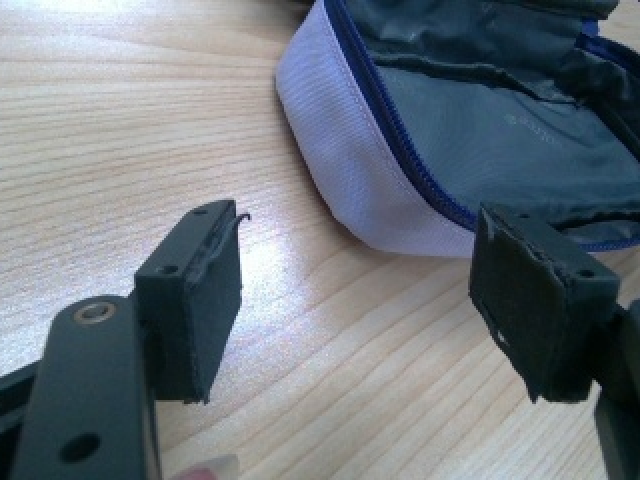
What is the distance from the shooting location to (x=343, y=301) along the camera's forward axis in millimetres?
140

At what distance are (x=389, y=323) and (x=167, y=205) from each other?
0.080 m

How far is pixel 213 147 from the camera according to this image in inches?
5.90

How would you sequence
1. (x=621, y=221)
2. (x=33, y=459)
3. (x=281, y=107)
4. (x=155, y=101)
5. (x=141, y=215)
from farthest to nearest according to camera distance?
(x=621, y=221) > (x=281, y=107) > (x=155, y=101) > (x=141, y=215) > (x=33, y=459)

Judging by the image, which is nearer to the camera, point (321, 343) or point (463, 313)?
point (321, 343)

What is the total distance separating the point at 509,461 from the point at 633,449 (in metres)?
0.085

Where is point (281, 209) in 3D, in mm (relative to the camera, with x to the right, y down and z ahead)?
(-13, -11, 148)

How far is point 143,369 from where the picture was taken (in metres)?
0.061

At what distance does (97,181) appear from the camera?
0.420 ft

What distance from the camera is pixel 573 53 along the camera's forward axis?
0.247 meters

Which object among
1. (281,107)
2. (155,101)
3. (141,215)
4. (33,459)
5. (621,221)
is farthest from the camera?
(621,221)

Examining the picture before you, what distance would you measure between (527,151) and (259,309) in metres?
0.157

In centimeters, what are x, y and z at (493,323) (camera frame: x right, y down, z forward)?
(3.8, 1.8, 9.5)

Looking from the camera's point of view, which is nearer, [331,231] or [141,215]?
[141,215]

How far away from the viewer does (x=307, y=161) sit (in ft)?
0.497

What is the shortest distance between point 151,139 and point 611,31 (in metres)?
0.423

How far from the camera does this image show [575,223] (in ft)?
0.623

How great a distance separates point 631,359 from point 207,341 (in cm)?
6.9

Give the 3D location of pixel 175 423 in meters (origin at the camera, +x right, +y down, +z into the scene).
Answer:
(-0.035, 0.045, 0.106)

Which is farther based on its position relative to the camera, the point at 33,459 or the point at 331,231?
the point at 331,231

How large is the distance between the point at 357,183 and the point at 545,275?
0.069 m

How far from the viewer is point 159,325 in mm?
73

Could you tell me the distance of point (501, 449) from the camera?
0.136 meters
